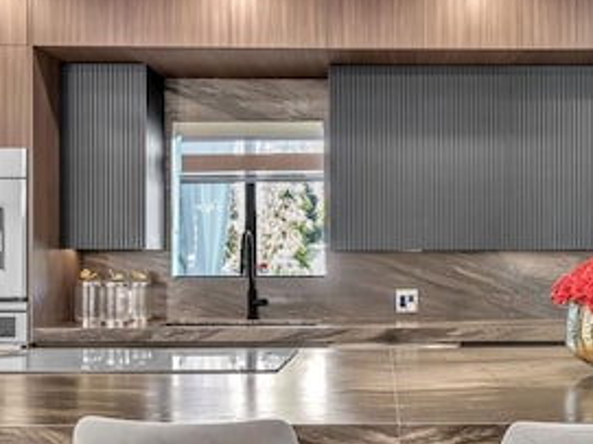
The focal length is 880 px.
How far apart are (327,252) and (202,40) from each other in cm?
122

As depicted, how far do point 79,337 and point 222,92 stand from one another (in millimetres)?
1407

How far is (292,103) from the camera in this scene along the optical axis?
4.41m

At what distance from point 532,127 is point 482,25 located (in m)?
0.57

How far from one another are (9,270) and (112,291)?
56 cm

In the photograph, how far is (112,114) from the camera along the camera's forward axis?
4085mm

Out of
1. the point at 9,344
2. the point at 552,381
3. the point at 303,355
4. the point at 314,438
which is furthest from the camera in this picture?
the point at 9,344

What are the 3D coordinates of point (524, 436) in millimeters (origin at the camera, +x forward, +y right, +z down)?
(1218, 321, 303)

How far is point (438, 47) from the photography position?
3.72 m

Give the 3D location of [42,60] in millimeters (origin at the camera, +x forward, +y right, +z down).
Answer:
(3925, -1080, -693)

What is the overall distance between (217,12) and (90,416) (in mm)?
2652

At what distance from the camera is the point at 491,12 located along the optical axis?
12.2 ft

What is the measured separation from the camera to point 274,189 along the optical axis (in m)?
4.44

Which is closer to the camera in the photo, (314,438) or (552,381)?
(314,438)

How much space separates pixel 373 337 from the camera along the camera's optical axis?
12.2ft

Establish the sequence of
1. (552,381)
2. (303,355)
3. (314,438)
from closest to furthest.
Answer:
(314,438), (552,381), (303,355)

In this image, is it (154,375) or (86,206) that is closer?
(154,375)

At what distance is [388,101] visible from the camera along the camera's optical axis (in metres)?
4.04

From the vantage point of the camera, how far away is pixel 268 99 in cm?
442

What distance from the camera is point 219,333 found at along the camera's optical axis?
12.2 ft

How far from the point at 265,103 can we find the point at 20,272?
1.42 metres

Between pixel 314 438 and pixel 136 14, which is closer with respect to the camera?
pixel 314 438

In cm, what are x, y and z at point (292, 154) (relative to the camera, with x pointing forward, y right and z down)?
(440, -2, -33)
